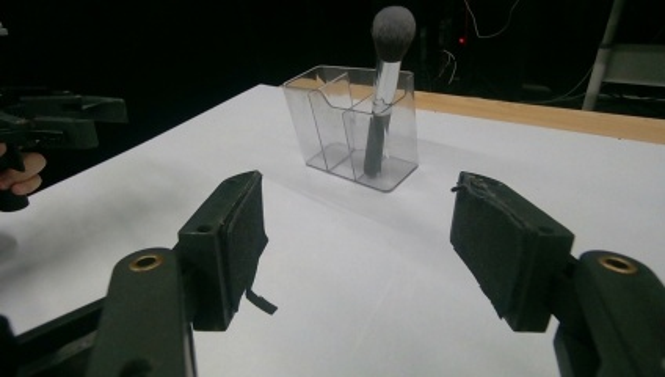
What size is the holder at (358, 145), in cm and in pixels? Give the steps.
Actual size ≈ 13.1 cm
Edges: (295, 128), (414, 128)
Size in the image = 414 - 295 = 119 px
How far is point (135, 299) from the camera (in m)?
0.06
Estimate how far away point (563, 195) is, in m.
0.29
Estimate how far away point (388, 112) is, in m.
0.29
